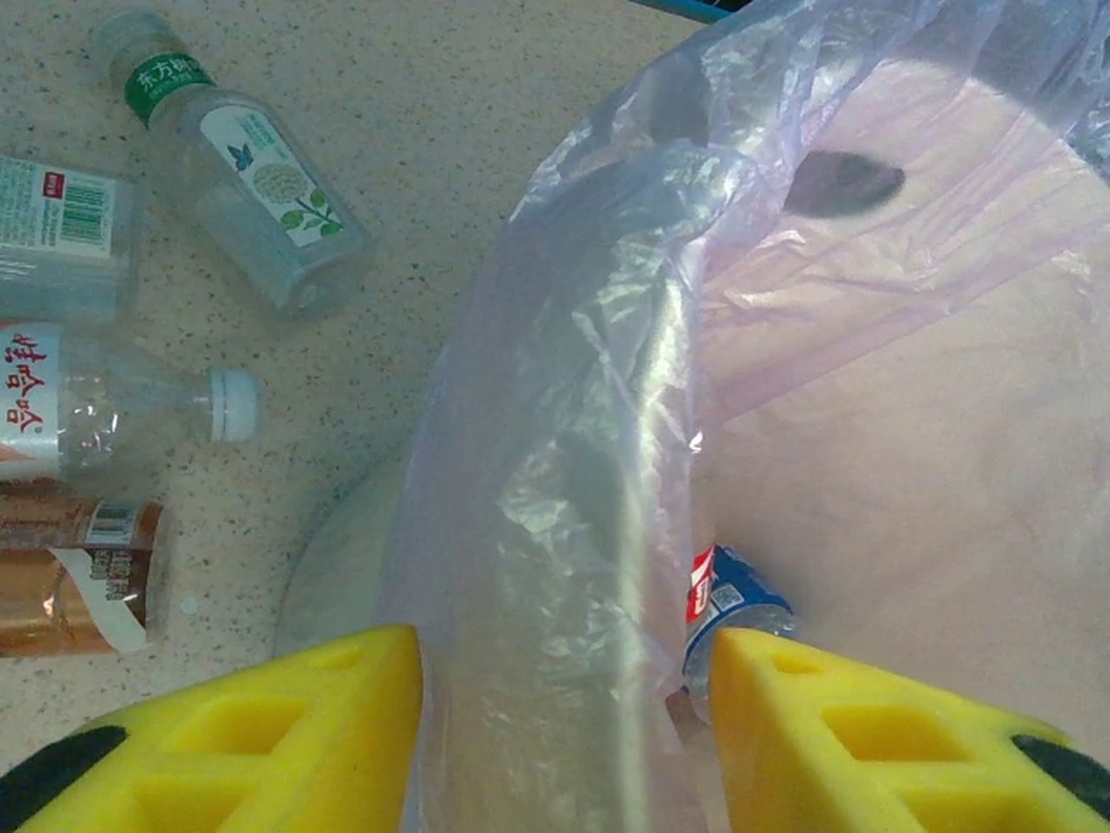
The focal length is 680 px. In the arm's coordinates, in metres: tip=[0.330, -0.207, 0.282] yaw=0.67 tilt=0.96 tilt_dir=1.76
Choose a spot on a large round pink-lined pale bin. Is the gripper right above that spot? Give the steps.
Large round pink-lined pale bin: pixel (573, 436)
Spot straight below the gripper: (245, 653)
Error right in the picture ≈ -0.019 m (measured in the arm's xy plane; from this camera angle, the point appears right of the landing spot)
Error up in the picture ≈ 0.021 m
Picture right, in the arm's axes = (cos(yaw), sin(yaw)) = (cos(0.67), sin(0.67)) = (0.784, 0.621)
Picture up, in the arm's axes = (-sin(yaw), cos(yaw)) = (-0.621, 0.784)
Move = error right × picture right + error up × picture up = -0.019 × (0.784, 0.621) + 0.021 × (-0.621, 0.784) = (-0.028, 0.005) m
Target = tip + move = (0.330, -0.207) + (-0.028, 0.005) = (0.302, -0.202) m
Length of the move = √((-0.028)² + 0.005²) = 0.028 m
Lined up (within 0.02 m)? 0.028 ≥ 0.02, so no
